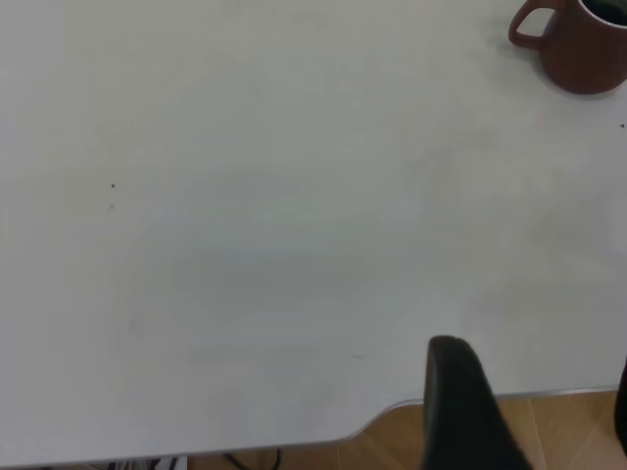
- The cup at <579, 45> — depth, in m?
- It's 0.542 m away.
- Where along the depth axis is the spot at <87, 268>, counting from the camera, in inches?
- The spot at <87, 268> sits about 19.9 in away.
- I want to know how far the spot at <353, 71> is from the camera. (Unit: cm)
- Looks like 59.5 cm.
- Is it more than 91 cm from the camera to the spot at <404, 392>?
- No.
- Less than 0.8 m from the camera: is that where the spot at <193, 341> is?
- Yes.
